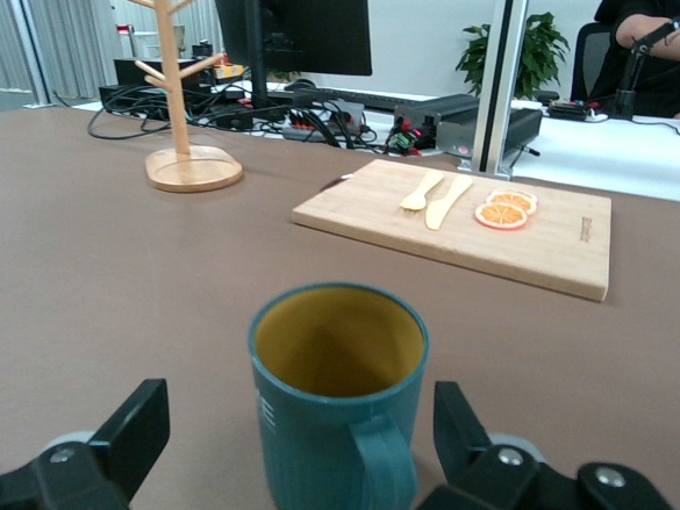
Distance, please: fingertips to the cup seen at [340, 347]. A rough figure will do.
About 7 centimetres from the cup seen at [340, 347].

